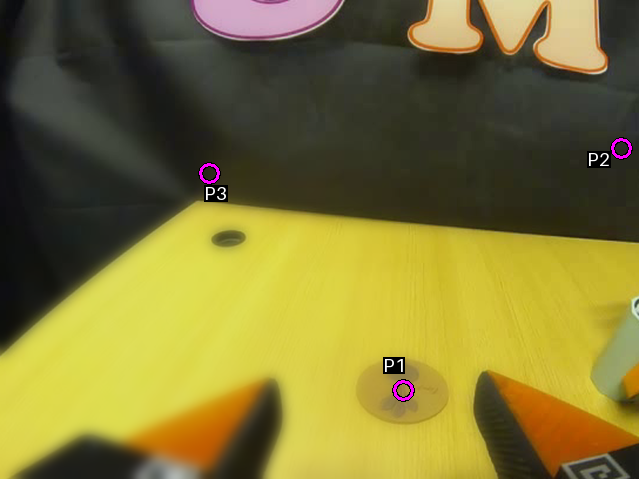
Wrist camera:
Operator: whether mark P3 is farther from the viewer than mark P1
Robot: yes
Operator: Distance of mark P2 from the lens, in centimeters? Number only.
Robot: 49.0
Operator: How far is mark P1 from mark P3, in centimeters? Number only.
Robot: 53.3
